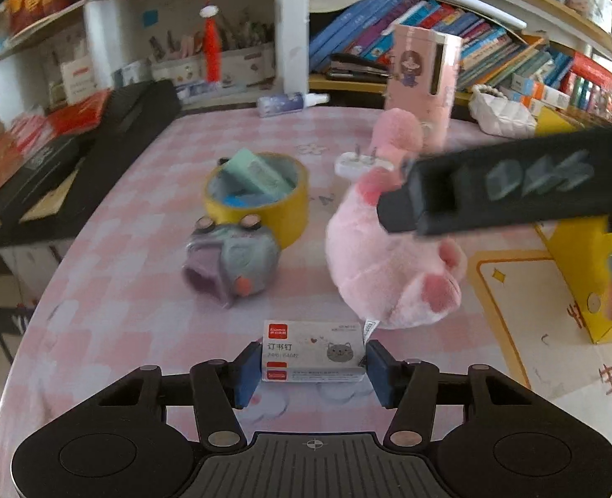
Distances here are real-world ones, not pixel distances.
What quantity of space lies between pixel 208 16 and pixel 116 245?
0.397m

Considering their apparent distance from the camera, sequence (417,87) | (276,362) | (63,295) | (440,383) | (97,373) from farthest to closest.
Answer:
(417,87) → (63,295) → (97,373) → (276,362) → (440,383)

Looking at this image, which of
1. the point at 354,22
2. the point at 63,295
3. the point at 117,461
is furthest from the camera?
the point at 354,22

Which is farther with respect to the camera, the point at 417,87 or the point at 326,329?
the point at 417,87

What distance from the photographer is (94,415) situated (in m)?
0.057

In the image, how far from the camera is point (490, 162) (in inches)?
2.52

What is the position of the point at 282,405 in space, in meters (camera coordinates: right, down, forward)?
(-0.013, 0.082, 0.150)

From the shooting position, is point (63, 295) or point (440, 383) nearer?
point (440, 383)

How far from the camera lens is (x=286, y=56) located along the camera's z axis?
1.453 ft

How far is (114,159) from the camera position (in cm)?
33.3

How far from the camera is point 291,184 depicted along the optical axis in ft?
0.844

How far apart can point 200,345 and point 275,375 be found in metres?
0.074

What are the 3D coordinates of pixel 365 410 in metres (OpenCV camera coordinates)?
(0.031, 0.085, 0.147)

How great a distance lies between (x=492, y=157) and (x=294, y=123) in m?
0.410

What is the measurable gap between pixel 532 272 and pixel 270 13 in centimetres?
73.3

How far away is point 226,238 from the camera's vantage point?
18.8 cm

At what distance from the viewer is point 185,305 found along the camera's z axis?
198mm

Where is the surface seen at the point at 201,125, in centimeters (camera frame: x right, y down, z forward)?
(-16.7, -19.8, 45.1)

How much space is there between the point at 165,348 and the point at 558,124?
0.389 m

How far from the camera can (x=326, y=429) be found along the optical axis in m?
0.140

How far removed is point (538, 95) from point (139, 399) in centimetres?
77.8

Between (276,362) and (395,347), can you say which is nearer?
(276,362)

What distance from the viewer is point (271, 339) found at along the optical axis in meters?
0.131
